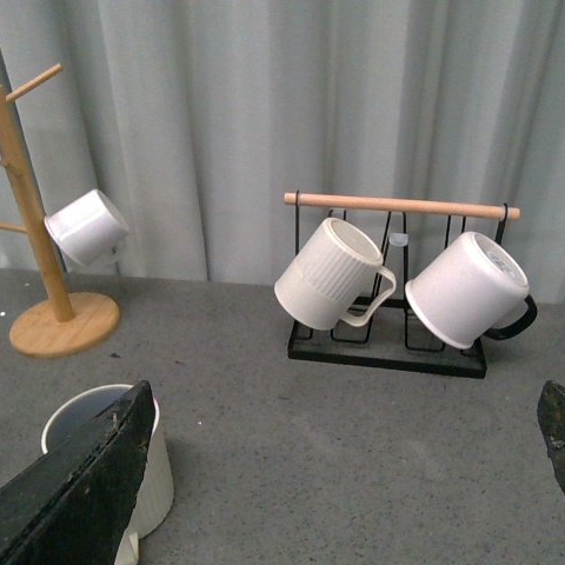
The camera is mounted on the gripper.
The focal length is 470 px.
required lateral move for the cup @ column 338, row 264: Right
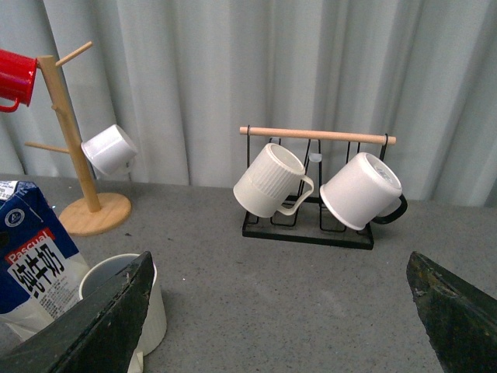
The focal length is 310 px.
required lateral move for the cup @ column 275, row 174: Right
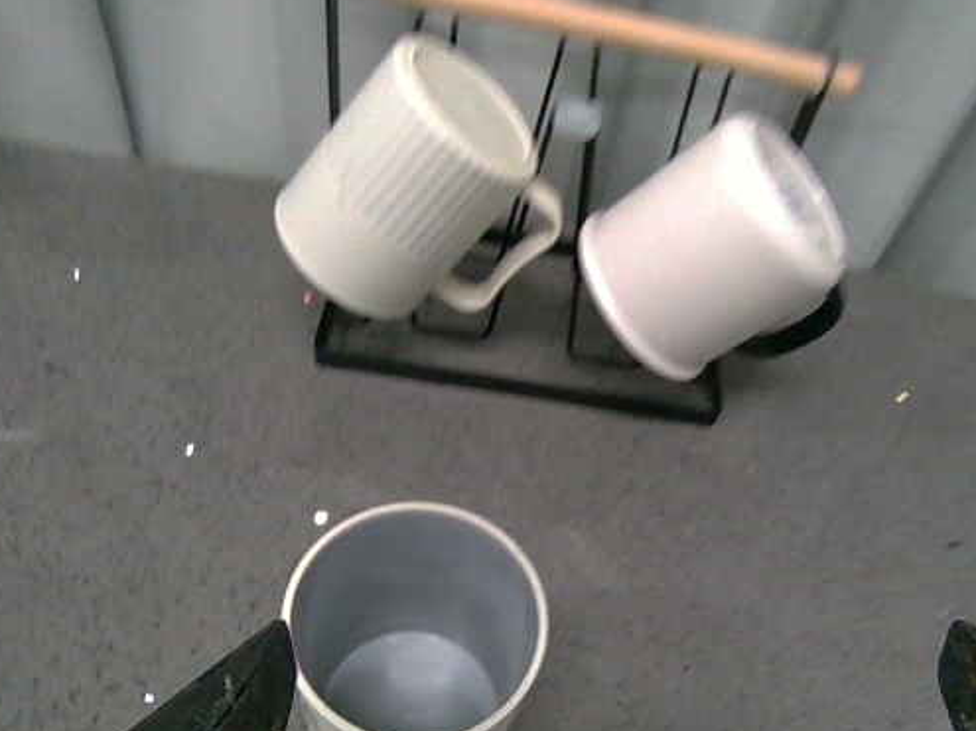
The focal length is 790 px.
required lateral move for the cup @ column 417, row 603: Left
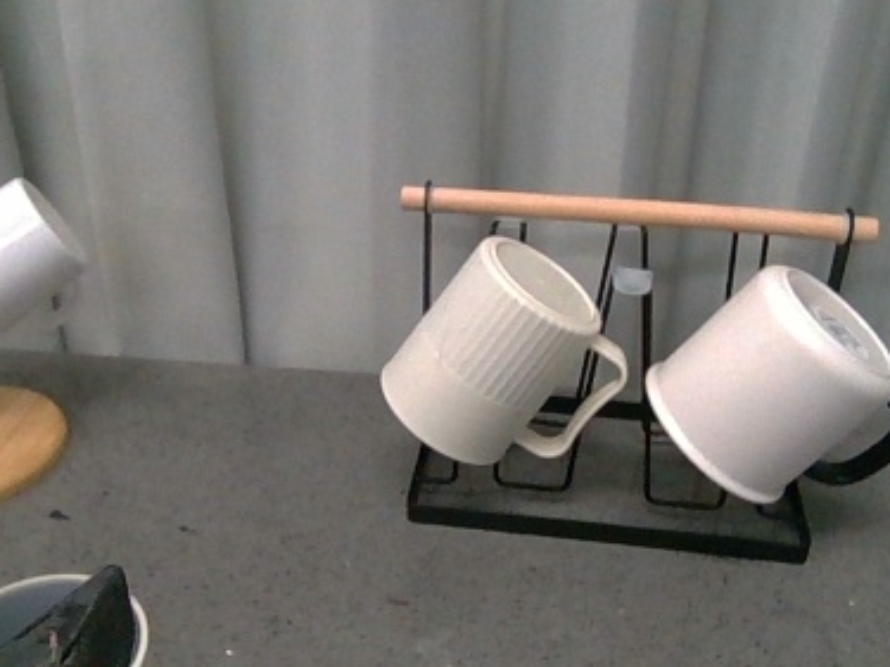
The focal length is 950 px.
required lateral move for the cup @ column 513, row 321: Right
